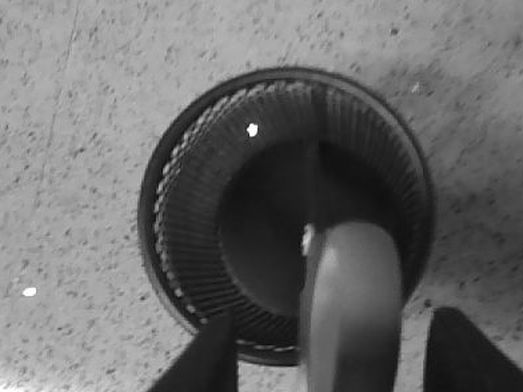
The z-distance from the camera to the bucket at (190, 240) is 23.6 cm.
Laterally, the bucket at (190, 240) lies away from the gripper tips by 5.1 cm to the left.
